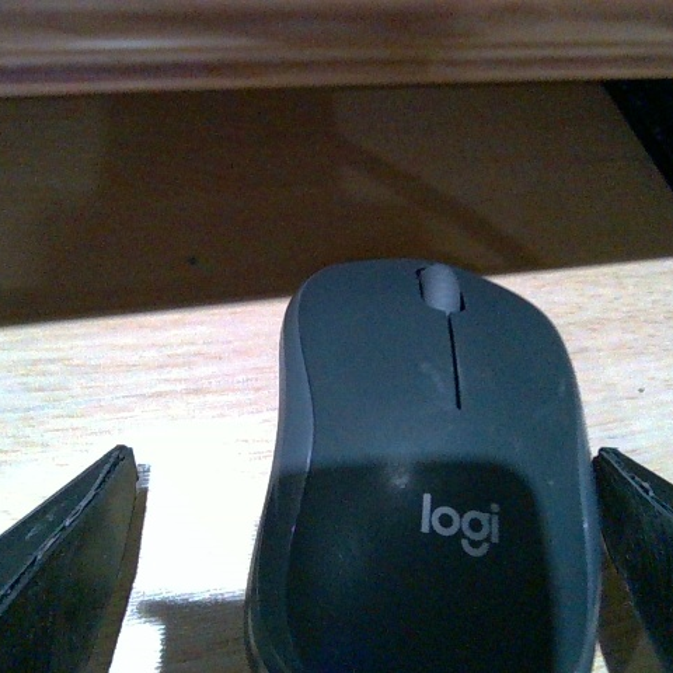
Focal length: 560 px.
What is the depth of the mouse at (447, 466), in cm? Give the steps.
True size ≈ 5.4 cm
Endpoints: (272, 466), (590, 466)
Size in the image = 590 − 272 = 318 px
Depth = focal length × true size ÷ size in the image = 560 × 5.4 ÷ 318 = 9.5 cm
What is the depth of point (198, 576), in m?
0.100
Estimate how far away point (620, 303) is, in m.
0.140
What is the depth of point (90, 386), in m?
0.116
